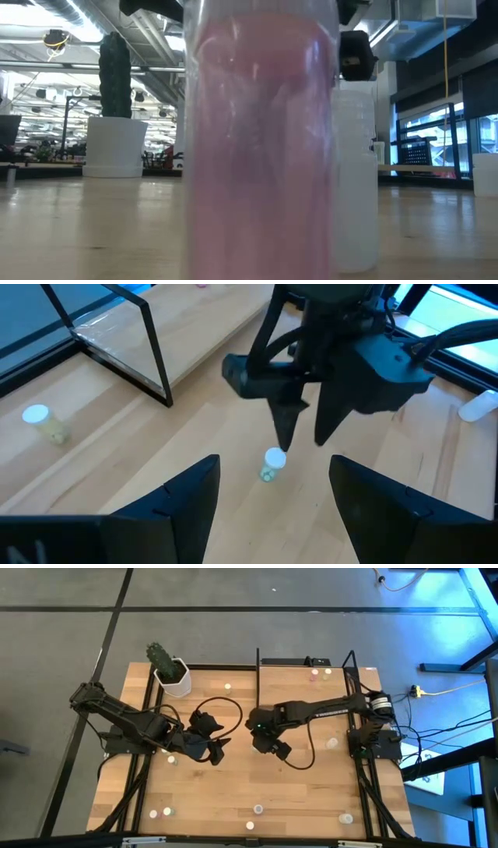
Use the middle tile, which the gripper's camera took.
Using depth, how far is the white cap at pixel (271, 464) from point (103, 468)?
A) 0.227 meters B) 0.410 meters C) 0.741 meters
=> A
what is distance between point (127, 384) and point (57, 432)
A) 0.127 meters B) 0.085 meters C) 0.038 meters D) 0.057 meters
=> A
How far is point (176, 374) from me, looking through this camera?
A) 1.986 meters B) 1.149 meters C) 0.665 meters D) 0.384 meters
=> D
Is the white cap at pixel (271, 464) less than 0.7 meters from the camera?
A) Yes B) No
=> A
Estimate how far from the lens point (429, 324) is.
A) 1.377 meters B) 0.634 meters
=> B
